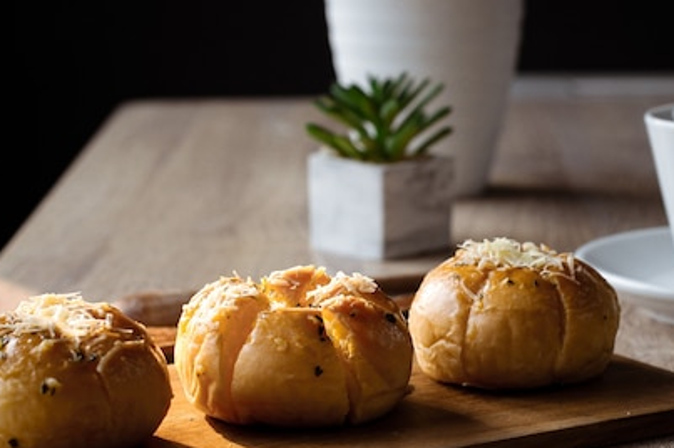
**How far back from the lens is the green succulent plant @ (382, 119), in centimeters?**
117.2

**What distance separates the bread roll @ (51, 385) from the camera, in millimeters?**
810

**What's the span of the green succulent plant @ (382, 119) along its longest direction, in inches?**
3.0

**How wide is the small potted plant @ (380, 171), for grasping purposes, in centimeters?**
7.7

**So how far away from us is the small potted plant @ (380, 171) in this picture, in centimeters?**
116.7

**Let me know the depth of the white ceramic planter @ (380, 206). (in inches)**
46.3

